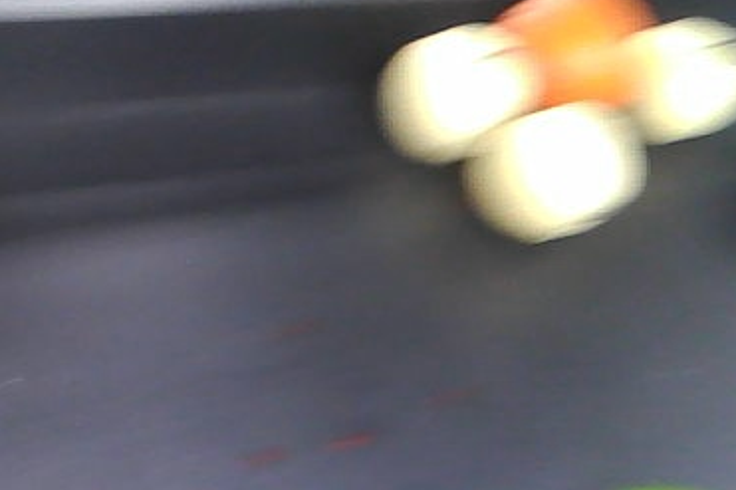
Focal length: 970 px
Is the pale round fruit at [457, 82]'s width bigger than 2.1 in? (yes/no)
Yes.

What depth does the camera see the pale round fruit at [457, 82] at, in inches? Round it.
Around 24 in.

